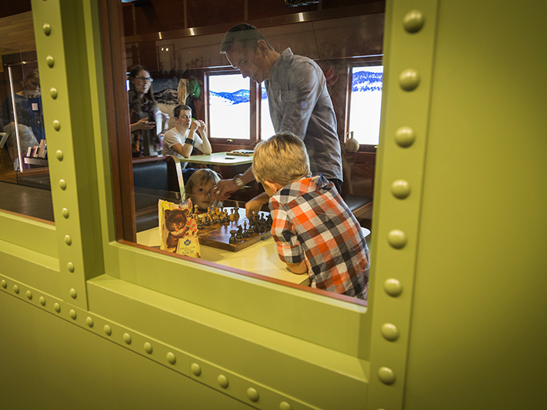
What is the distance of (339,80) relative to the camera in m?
0.74

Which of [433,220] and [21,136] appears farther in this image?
[21,136]

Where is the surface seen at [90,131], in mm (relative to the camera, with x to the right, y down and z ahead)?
(-511, -206, 1016)

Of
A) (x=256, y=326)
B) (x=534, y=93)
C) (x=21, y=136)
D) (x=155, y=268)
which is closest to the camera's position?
(x=534, y=93)

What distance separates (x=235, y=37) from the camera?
0.87 meters

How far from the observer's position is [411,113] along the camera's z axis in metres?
0.56

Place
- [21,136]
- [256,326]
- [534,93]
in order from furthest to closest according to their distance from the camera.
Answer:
[21,136] → [256,326] → [534,93]

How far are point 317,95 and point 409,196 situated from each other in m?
0.32

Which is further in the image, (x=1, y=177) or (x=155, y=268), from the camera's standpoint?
(x=1, y=177)

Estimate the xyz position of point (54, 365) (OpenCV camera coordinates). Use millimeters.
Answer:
(-749, 546, 1240)

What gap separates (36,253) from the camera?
4.15ft

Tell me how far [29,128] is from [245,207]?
887 millimetres

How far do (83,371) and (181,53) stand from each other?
3.30ft

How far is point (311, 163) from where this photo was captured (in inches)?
34.1

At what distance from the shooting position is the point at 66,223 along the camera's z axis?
1.06m

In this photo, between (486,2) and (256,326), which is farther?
(256,326)

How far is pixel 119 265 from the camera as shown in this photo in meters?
1.08

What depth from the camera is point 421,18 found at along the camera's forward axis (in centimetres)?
53

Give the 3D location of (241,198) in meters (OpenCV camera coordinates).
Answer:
(-0.09, -0.02, 1.07)

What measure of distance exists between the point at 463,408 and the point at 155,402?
77cm

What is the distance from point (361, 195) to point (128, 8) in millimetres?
803

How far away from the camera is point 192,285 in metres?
0.94

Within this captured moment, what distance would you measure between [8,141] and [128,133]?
775mm
